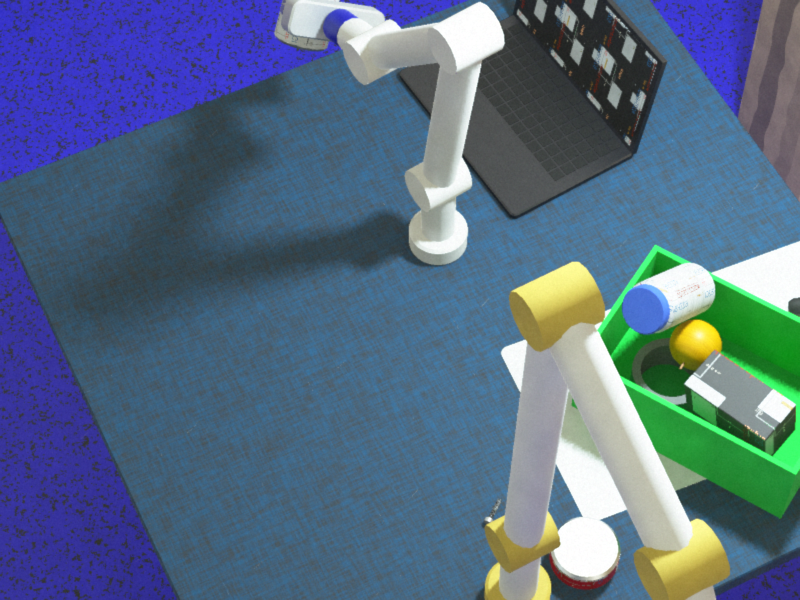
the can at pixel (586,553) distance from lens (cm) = 234
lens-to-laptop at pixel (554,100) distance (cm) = 274
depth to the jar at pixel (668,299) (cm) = 235
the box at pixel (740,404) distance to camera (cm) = 234
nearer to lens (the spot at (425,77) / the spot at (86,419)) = spot at (425,77)
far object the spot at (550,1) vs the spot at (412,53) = spot at (550,1)
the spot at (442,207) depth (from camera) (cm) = 252
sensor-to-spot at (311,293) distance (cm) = 259
